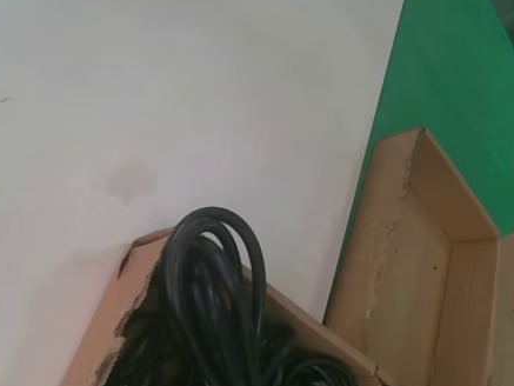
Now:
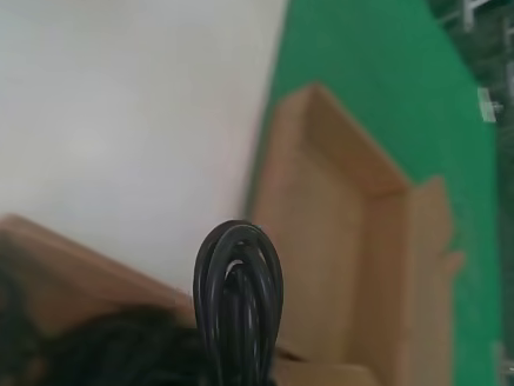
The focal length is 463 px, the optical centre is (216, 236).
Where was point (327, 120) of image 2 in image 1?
[427, 163]
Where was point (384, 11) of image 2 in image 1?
[477, 59]
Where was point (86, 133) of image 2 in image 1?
[222, 156]
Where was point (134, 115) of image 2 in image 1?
[261, 143]
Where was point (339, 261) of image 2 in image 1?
[422, 301]
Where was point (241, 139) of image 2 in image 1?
[346, 173]
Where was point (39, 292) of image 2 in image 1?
hidden
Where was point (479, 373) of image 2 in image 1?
out of view
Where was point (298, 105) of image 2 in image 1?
[404, 146]
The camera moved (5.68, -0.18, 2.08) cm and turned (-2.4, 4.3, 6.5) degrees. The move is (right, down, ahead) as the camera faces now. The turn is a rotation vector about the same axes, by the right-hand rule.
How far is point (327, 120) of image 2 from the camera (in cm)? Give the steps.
Same point in image 1: (427, 163)
Lens distortion: small
Without the rotation = (427, 163) rotated by (2.4, -4.3, -6.5) degrees = (378, 124)
Disparity in x = 378 − 327 = 51 px
Pixels from centre = 378 − 216 = 162 px
Depth = (focal length × move right − pixels from centre × move ahead) / disparity = (463 × 5.68 − 162 × 2.08) / 51 = (2629.84 − 336.96) / 51 = 2292.88 / 51 = 45.0 cm
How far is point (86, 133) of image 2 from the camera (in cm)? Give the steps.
Same point in image 1: (222, 156)
Lens distortion: small
Without the rotation = (222, 156) rotated by (2.4, -4.3, -6.5) degrees = (177, 137)
Disparity in x = 177 − 86 = 91 px
Pixels from centre = 177 − 216 = -39 px
Depth = (focal length × move right − pixels from centre × move ahead) / disparity = (463 × 5.68 − (-39) × 2.08) / 91 = (2629.84 − (-81.12)) / 91 = 2710.96 / 91 = 29.8 cm
